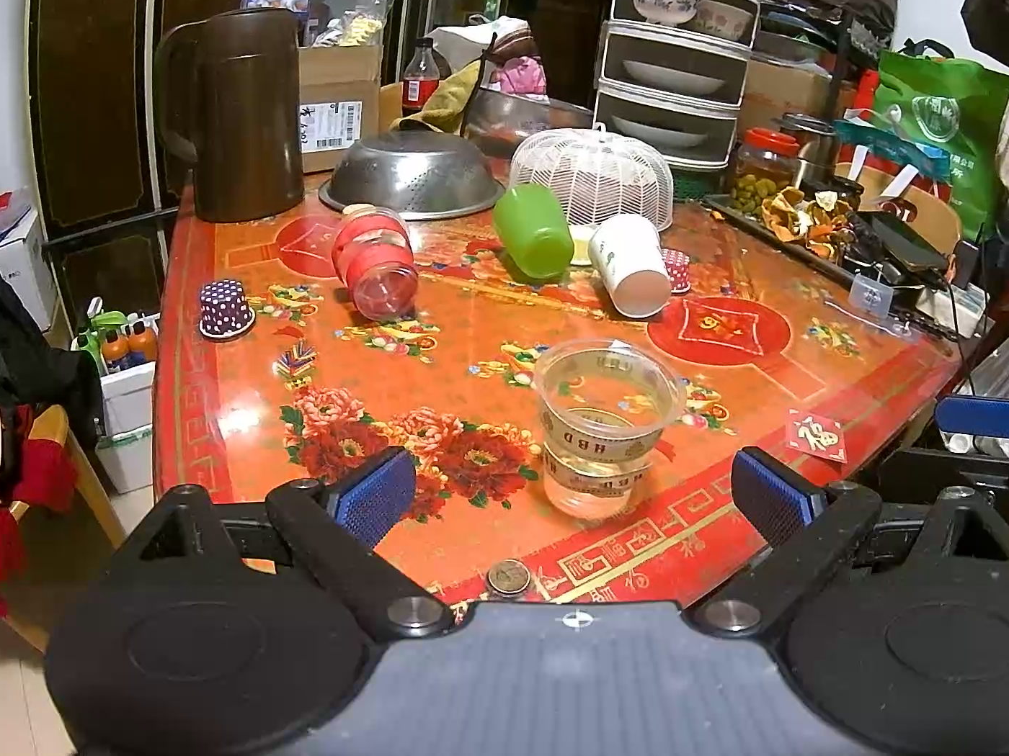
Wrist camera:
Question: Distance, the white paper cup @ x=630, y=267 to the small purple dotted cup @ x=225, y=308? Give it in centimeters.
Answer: 33.6 cm

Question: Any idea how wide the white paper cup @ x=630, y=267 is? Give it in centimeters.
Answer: 5.9 cm

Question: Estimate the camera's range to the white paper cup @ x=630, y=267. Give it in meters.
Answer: 0.452 m

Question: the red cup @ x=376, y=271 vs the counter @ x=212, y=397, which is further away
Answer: The red cup

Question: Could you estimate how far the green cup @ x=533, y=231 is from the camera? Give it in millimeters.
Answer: 488 mm

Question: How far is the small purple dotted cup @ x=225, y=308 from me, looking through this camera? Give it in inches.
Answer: 14.0 in

